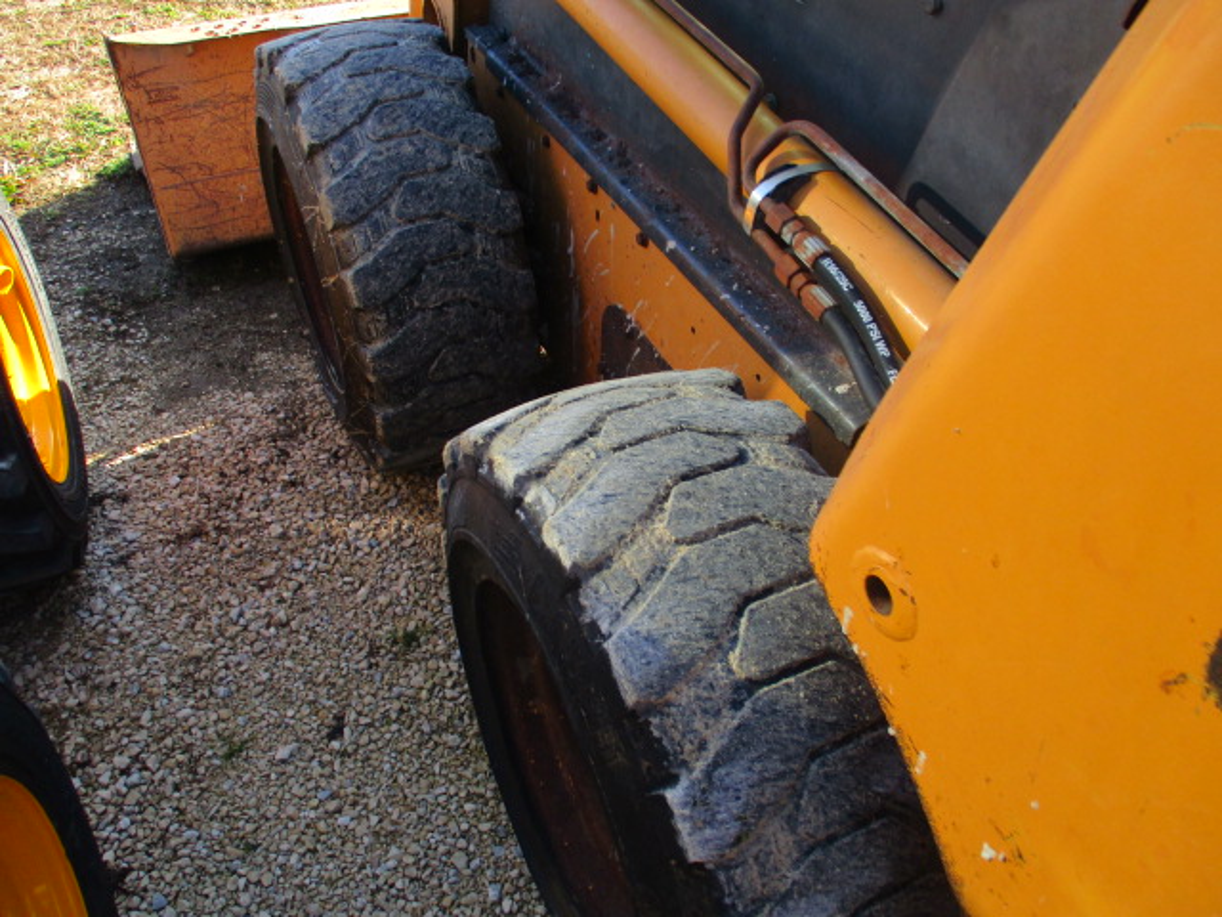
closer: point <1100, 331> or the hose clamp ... point <1100, 331>
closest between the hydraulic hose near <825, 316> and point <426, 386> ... hydraulic hose near <825, 316>
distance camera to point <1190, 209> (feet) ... 4.3
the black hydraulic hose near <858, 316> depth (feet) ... 6.1
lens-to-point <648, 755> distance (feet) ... 5.4
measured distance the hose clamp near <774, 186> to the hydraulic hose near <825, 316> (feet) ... 0.6
